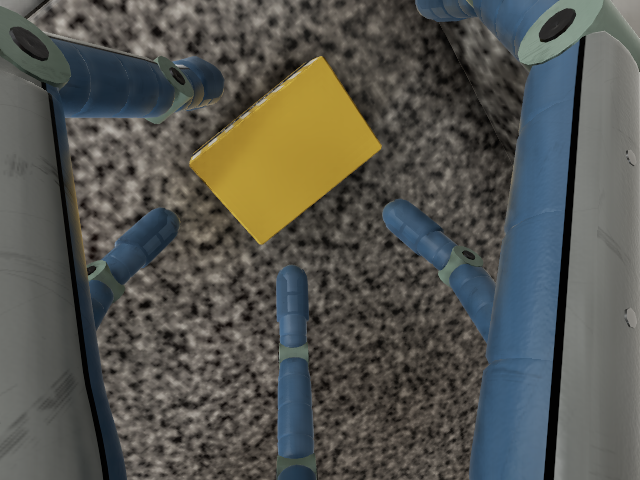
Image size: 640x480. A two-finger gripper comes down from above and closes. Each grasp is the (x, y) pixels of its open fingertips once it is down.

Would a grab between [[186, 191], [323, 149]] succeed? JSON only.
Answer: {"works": false, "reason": "finger_hits_object"}

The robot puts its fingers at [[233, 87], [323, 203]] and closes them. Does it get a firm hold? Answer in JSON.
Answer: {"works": true}

